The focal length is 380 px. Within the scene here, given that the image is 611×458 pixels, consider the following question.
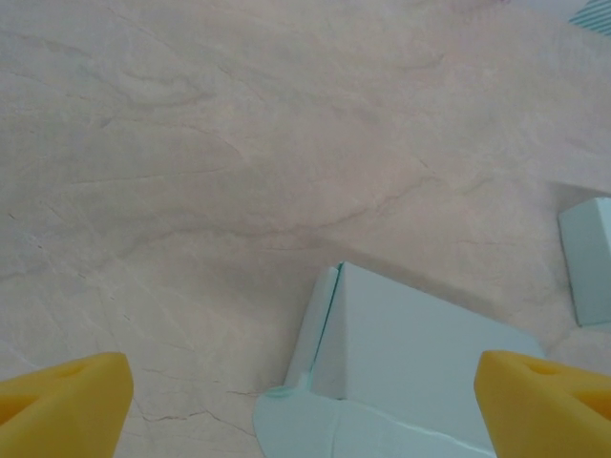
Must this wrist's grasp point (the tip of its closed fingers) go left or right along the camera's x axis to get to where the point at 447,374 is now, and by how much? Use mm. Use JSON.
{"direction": "right", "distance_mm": 78}

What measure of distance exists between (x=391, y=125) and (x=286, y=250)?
6.13 inches

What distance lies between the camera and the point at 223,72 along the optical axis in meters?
0.312

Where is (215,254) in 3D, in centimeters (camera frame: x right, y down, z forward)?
(-5.9, 1.7, 26.0)

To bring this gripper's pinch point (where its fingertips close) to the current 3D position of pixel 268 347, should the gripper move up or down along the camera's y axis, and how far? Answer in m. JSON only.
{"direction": "down", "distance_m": 0.043}

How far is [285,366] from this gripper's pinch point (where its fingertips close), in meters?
0.163

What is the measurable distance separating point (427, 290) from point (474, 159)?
140 mm

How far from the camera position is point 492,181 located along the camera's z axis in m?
0.342

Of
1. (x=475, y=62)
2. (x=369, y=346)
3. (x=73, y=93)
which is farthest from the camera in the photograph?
(x=475, y=62)

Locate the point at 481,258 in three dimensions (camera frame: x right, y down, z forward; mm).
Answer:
(151, 23, 311)

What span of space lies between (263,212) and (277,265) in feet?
0.137

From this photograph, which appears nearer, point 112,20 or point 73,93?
point 73,93

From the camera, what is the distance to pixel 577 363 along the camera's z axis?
299mm

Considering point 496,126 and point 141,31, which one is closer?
point 141,31

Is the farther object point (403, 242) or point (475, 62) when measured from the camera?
point (475, 62)

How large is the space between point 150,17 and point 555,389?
36.7cm

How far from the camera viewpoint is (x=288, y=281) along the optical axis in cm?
26.6

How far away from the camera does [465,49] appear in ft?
1.299

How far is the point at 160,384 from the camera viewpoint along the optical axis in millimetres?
226

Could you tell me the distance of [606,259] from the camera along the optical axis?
29.3cm

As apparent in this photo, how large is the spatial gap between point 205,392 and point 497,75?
1.347 feet

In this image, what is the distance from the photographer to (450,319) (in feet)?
0.784

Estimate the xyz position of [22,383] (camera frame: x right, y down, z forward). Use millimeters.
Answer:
(-55, 31, 74)

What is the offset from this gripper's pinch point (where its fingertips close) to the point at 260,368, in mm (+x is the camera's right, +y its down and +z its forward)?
(-27, 55, 149)

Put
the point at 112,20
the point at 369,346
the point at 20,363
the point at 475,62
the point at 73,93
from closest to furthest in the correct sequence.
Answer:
the point at 369,346 < the point at 20,363 < the point at 73,93 < the point at 112,20 < the point at 475,62

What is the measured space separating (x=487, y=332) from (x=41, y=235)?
0.296m

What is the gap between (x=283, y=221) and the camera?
11.03 inches
